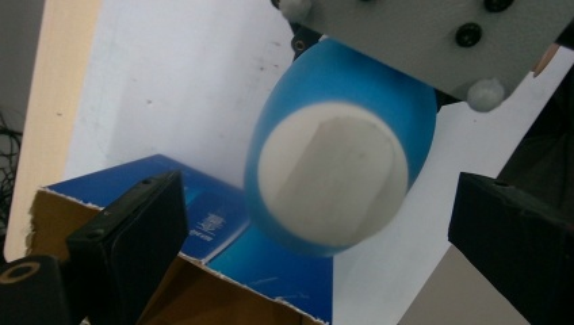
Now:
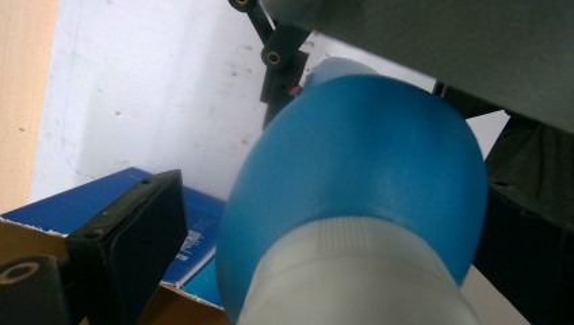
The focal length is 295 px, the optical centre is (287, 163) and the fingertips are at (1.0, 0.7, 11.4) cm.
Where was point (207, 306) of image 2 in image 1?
[230, 283]
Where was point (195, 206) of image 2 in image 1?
[217, 194]
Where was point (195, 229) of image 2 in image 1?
[219, 214]
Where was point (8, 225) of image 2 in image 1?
[52, 196]
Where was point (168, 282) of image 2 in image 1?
[194, 258]
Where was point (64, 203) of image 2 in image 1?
[95, 183]
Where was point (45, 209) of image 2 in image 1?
[79, 186]
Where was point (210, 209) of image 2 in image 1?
[231, 197]
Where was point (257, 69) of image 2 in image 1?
[284, 64]
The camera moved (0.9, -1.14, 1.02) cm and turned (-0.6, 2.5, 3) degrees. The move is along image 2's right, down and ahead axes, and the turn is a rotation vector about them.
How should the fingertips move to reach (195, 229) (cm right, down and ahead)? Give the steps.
Same point in image 1: (219, 214)
Lens distortion: small
With the camera's turn undone = (219, 214) rotated by (0.6, -2.5, -3) degrees = (208, 215)
Parallax in y = 215 - 229 = -14 px
Pixels from centre = 215 - 163 = 52 px
Depth = (focal length × move down - pixels from centre × move ahead) / parallax = (295 × (-1.14) - 52 × 1.02) / (-14) = (-336.3 - 53.04) / (-14) = -389.34 / (-14) = 27.8 cm
Right of the camera = (x - centre x) × depth / focal length = (195 - 287) × 27.8 / 295 = -8.7 cm
Down from the camera = (y - centre y) × depth / focal length = (229 - 163) × 27.8 / 295 = 6.2 cm
Offset = (right, down, depth) - fingertips = (-8.7, 6.2, 27.8) - (1.0, 0.7, 11.4) = (-9.7, 5.5, 16.4) cm
Between the fingers? no
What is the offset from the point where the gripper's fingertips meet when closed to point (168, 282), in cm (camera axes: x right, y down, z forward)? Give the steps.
Same point in image 1: (194, 258)
Lens distortion: small
With the camera's turn undone = (194, 258) rotated by (0.6, -2.5, -3) degrees = (185, 261)
Parallax in y = 261 - 282 = -21 px
Pixels from centre = 261 - 163 = 98 px
Depth = (focal length × move down - pixels from centre × move ahead) / parallax = (295 × (-1.14) - 98 × 1.02) / (-21) = (-336.3 - 99.96) / (-21) = -436.26 / (-21) = 20.8 cm
Right of the camera ≈ -8.5 cm
Down from the camera ≈ 8.5 cm
Offset = (right, down, depth) - fingertips = (-8.5, 8.5, 20.8) - (1.0, 0.7, 11.4) = (-9.5, 7.8, 9.4) cm
Between the fingers? no
